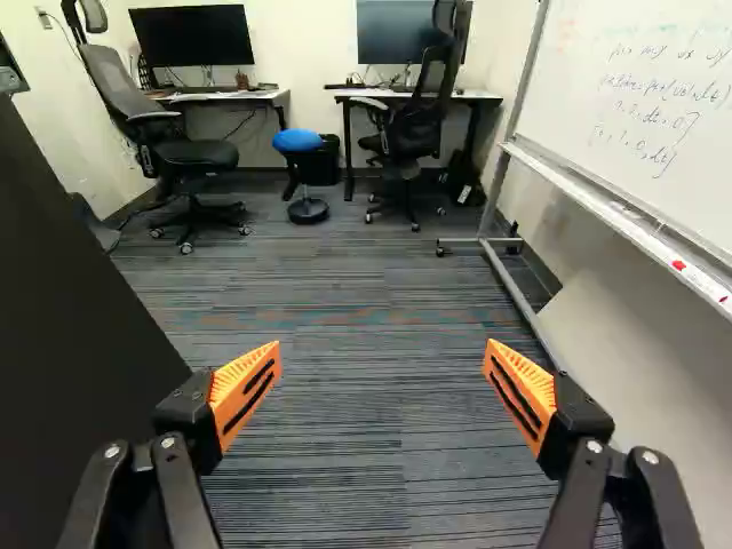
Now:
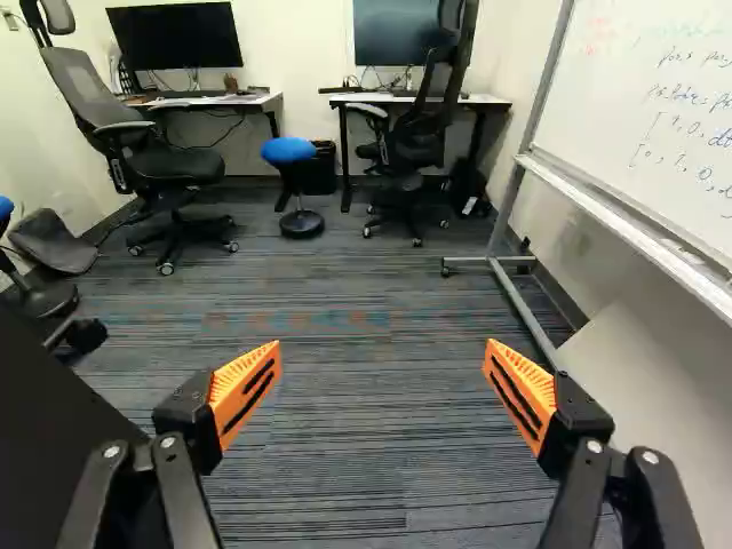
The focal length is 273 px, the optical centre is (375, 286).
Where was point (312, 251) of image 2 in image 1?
[318, 234]
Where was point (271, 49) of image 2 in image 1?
[280, 49]
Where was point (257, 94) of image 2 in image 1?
[267, 90]
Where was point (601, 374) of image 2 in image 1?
[571, 330]
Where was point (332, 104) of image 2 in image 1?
[336, 99]
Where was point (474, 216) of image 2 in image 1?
[468, 205]
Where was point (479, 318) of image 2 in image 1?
[470, 292]
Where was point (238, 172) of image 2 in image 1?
[249, 164]
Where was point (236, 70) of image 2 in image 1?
[247, 68]
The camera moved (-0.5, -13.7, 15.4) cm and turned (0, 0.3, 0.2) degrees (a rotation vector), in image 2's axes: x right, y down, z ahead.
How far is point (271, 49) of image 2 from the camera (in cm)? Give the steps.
In image 1: (280, 49)
Lens distortion: small
Corrected for the turn = (280, 49) rotated by (0, -0.3, -0.2) degrees = (278, 49)
Shift in x = 278 - 271 = 7 px, too small to triangulate
Estimated depth: about 203.2 cm
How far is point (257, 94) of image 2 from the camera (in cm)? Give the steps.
In image 1: (267, 90)
Lens distortion: small
Corrected for the turn = (267, 90) rotated by (0, -0.3, -0.2) degrees = (265, 90)
Shift in x = 265 - 257 = 8 px, too small to triangulate
Estimated depth: about 202.6 cm
